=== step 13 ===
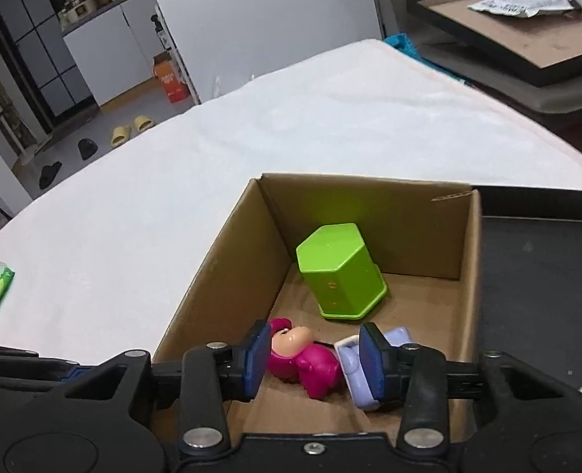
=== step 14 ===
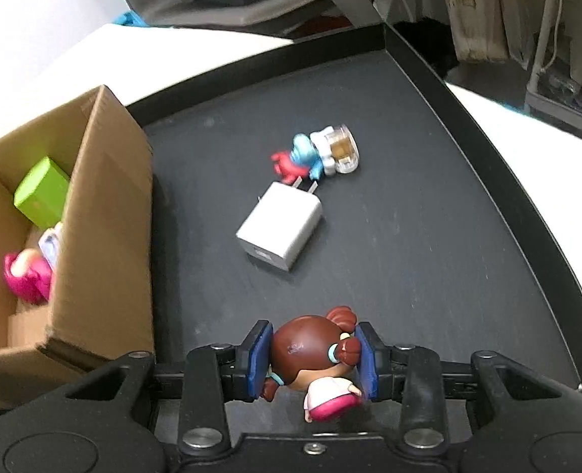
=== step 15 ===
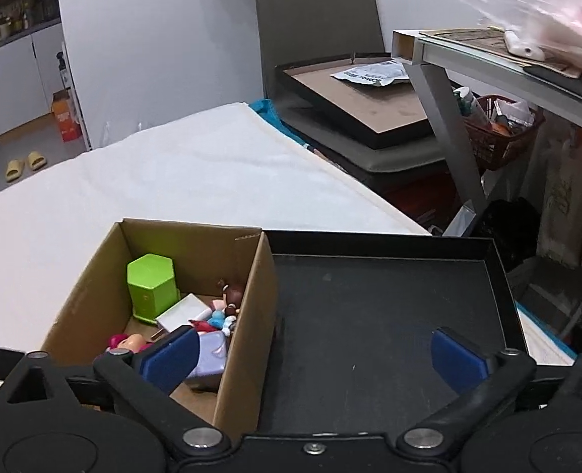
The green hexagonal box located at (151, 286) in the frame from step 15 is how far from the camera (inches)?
13.2 in
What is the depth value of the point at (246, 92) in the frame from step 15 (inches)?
71.9 in
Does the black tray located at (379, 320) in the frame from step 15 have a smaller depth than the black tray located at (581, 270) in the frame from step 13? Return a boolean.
false
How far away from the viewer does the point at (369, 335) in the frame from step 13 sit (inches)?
4.6 in
